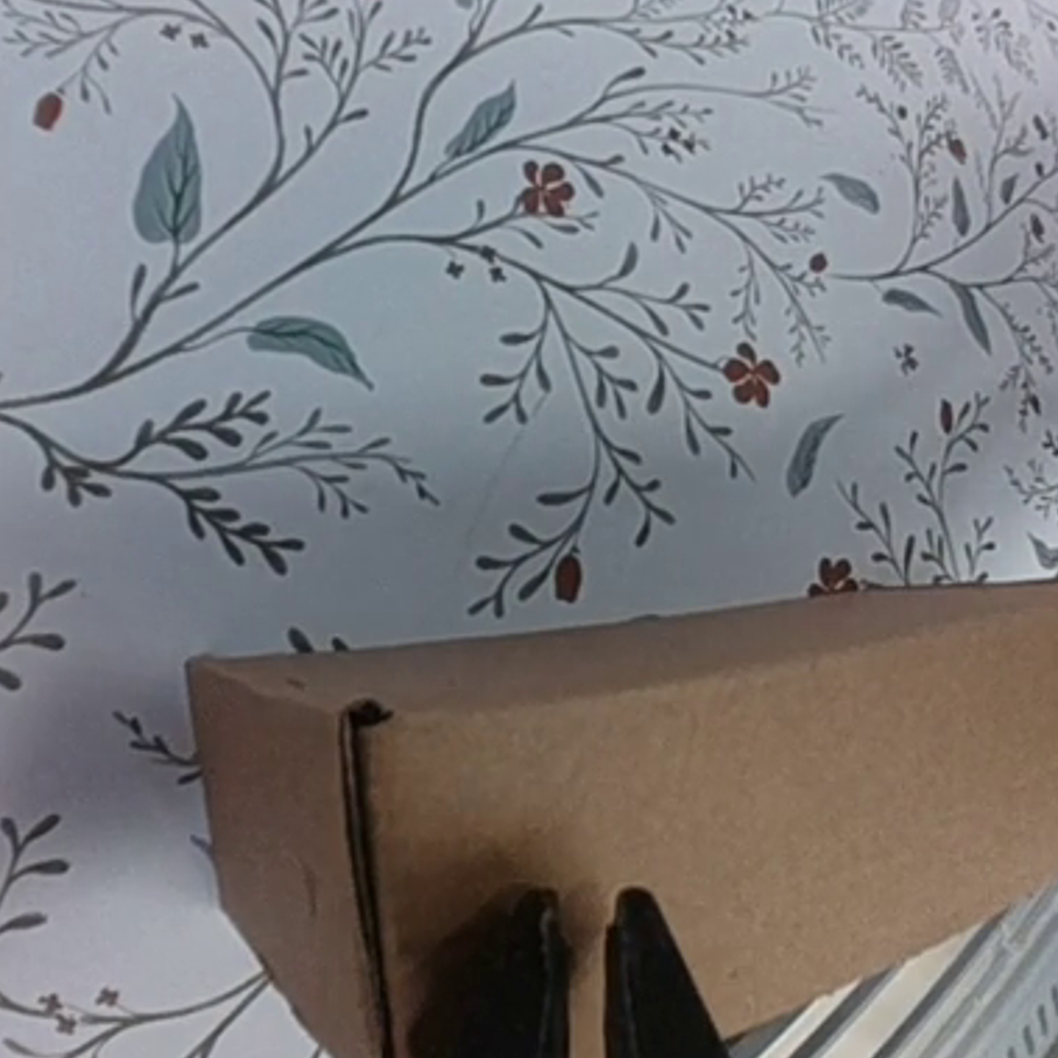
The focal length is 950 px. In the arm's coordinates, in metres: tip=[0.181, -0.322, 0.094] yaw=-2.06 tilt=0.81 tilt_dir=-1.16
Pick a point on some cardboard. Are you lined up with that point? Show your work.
Cardboard: at (836, 777)
Going straight down, the gripper lands at: (567, 924)
Gap right in the image ≈ 0.041 m
Gap up in the image ≈ 0.013 m
Image right, in the arm's axes = (cos(yaw), sin(yaw)) = (cos(-2.06), sin(-2.06)) = (-0.470, -0.883)
Image up, in the arm's axes = (-sin(yaw), cos(yaw)) = (0.883, -0.470)
Move = gap right × image right + gap up × image up = 0.041 × (-0.470, -0.883) + 0.013 × (0.883, -0.470) = (-0.008, -0.042) m
Goal = tip + move = (0.181, -0.322) + (-0.008, -0.042) = (0.173, -0.364) m
Distance to move = √((-0.008)² + (-0.042)²) = 0.043 m
Lined up (within 0.02 m)? 0.043 ≥ 0.02, so no
